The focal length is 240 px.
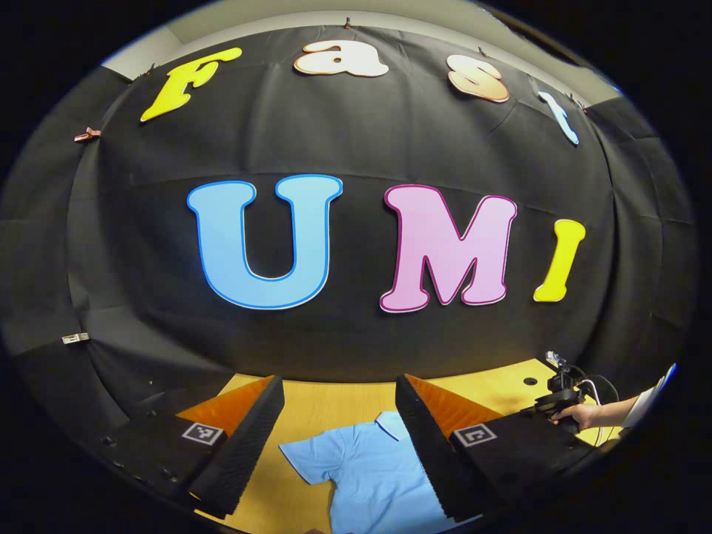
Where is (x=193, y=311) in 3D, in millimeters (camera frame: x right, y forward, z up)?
(-422, 501, -129)

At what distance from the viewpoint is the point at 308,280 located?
48.9 centimetres

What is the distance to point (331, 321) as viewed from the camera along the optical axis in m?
0.54

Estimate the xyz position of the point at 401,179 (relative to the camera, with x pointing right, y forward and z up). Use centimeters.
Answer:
(9.5, 45.0, 20.3)

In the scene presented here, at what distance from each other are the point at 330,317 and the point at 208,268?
12.37 inches

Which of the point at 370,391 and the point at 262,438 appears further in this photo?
the point at 370,391

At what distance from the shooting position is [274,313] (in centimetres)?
52.4

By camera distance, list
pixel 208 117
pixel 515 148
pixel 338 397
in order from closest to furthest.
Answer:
pixel 208 117
pixel 515 148
pixel 338 397

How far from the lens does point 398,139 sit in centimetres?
42.6

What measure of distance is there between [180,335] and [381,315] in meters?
0.57

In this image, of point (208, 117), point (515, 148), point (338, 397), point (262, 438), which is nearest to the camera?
point (262, 438)

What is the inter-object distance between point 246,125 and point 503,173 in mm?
606

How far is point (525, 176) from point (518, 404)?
714mm

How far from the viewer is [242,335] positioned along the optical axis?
0.55 meters

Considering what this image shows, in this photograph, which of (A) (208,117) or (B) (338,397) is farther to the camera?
(B) (338,397)

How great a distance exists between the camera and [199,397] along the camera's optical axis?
0.52 m

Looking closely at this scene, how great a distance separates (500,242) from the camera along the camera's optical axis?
1.621ft

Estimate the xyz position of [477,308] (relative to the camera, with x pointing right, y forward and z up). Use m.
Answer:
(0.311, 0.541, -0.117)

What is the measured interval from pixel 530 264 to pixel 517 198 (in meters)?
0.20

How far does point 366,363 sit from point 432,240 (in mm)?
401

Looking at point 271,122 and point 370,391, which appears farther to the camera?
point 370,391

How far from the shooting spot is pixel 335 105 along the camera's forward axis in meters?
0.40

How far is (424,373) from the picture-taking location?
62.3 cm
